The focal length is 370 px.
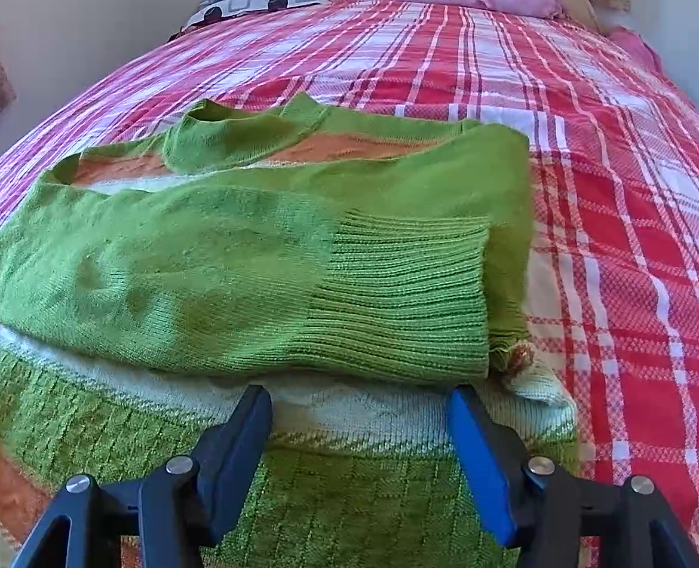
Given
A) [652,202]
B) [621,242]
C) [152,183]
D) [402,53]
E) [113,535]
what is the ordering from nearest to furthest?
[113,535]
[621,242]
[652,202]
[152,183]
[402,53]

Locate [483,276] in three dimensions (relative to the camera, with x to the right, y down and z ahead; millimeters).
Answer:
(44, -3, 116)

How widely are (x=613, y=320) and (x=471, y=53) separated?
45.3 cm

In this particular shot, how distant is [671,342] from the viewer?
0.116 meters

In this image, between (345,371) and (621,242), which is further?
(621,242)

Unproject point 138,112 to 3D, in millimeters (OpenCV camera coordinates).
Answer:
(-281, -231, 392)

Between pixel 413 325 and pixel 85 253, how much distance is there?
0.563ft

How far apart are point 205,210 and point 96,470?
5.17 inches

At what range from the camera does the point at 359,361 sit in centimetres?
10.9

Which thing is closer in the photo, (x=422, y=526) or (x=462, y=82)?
(x=422, y=526)

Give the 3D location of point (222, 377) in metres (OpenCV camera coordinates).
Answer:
(-0.044, 0.032, 0.118)

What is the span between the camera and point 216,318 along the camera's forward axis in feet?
0.411

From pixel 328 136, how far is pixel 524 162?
0.134m

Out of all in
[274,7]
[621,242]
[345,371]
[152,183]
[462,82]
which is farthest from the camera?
[274,7]

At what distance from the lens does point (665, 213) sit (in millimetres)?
184

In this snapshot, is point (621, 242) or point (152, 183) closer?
point (621, 242)

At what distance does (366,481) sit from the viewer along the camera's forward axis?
0.093m

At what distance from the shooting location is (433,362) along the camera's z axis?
0.106 meters

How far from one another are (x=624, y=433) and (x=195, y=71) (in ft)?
2.231

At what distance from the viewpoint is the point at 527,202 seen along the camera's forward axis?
0.165m

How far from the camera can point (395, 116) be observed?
24.9 centimetres

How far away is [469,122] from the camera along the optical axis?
23.1 cm

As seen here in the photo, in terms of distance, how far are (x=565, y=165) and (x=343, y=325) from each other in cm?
20.4
